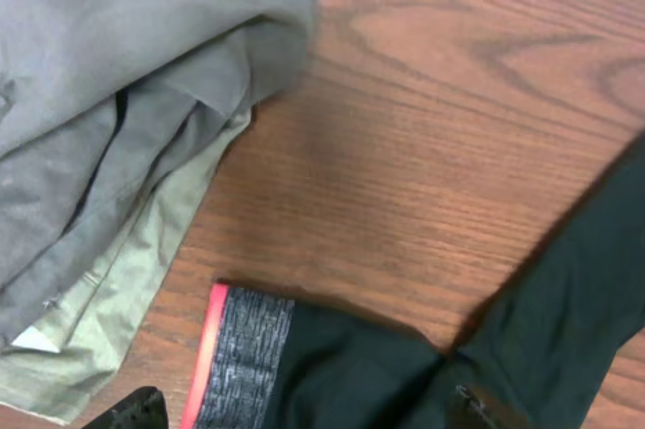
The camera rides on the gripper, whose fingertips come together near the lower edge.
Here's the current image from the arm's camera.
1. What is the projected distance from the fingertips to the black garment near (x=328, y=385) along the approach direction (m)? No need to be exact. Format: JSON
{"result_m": 0.12}
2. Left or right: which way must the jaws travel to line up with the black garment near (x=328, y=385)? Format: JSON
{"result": "right"}
